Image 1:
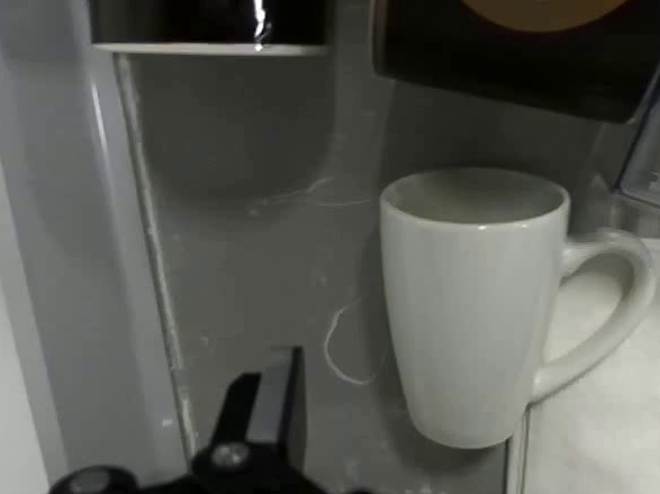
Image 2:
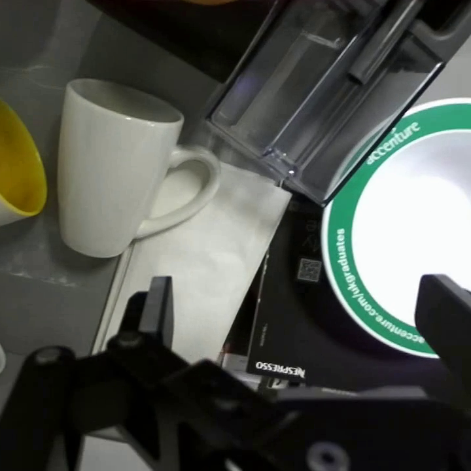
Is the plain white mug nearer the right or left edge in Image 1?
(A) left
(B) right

B

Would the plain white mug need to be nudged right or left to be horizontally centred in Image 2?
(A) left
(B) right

B

